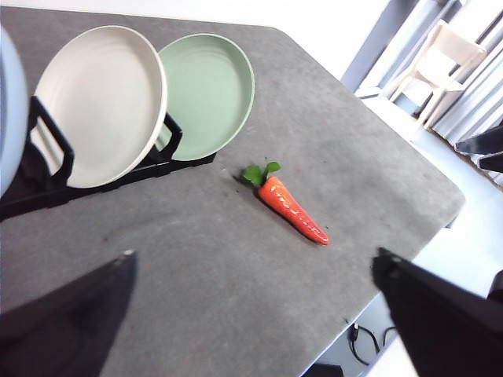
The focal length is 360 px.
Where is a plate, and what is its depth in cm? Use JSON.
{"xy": [102, 86], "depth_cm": 45.3}
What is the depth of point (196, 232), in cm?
47.8
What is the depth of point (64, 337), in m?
0.089
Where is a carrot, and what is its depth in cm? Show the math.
Position in the image: (273, 192)
Edge pixels: (258, 166), (319, 243)
Span in pixels = sqrt((319 - 258)^2 + (243 - 166)^2) = 98 px
Real span ≈ 16.6 cm
Distance = focal length * real span / span in pixels = 360 * 16.6 / 98 = 61.0 cm
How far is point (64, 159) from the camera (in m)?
0.399
